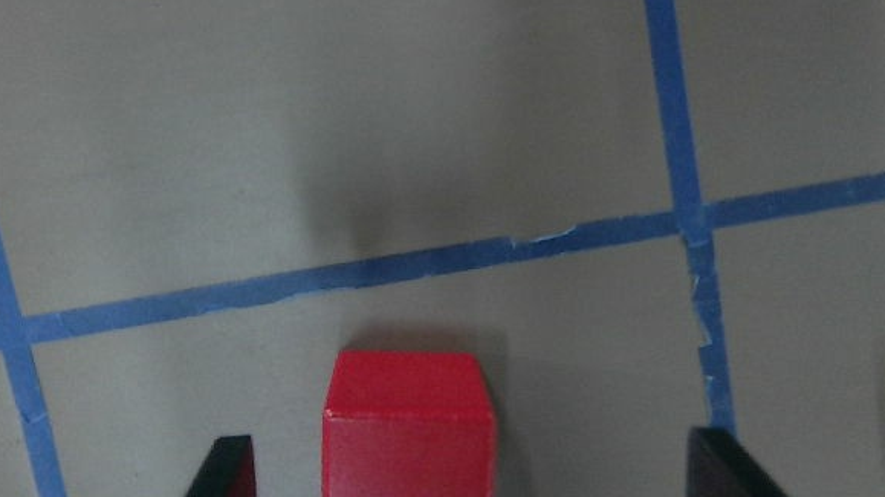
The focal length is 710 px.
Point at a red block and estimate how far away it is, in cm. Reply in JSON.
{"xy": [408, 424], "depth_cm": 19.9}
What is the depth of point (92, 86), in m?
0.233
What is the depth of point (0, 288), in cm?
24.1
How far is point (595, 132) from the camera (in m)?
0.236
